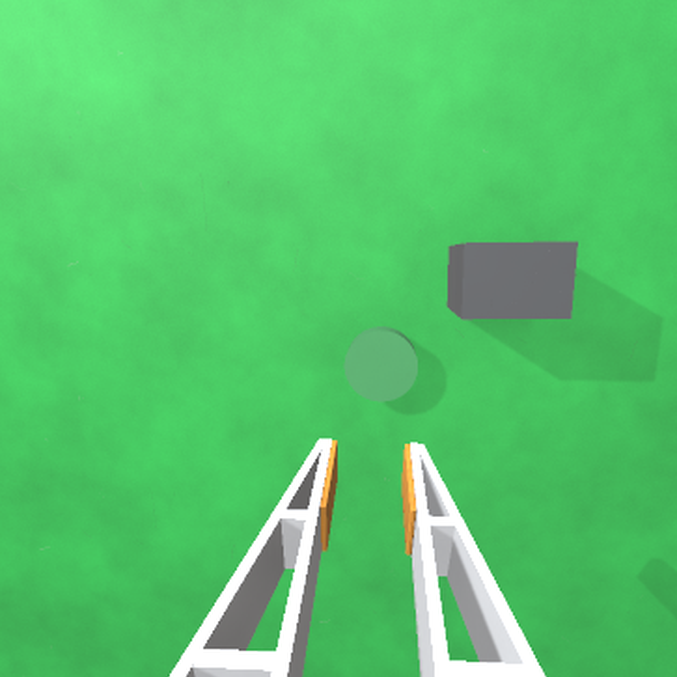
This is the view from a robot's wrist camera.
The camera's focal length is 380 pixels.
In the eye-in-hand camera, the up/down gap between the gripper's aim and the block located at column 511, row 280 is 3.4 cm up.
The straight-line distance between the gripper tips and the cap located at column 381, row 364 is 9.5 cm.
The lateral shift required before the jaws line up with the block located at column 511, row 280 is 5.8 cm to the right.
